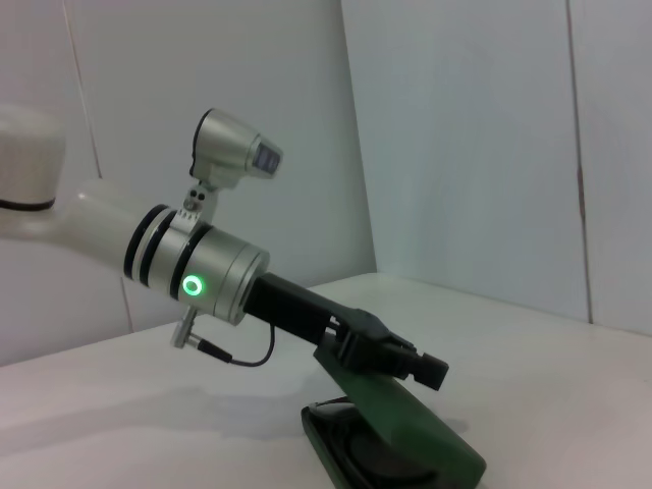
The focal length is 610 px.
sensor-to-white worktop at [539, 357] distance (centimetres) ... 57
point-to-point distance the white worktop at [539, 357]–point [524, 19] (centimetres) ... 32
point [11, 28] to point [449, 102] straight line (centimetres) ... 51
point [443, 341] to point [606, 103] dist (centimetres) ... 27
